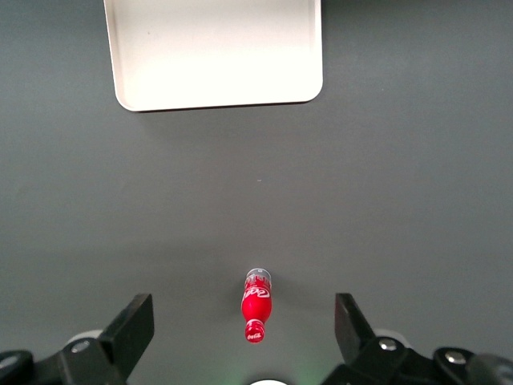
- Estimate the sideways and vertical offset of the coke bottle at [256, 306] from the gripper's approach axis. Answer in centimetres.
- Right: 0.2 centimetres, down: 17.8 centimetres.
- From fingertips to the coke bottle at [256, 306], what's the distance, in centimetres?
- 37.6 centimetres.
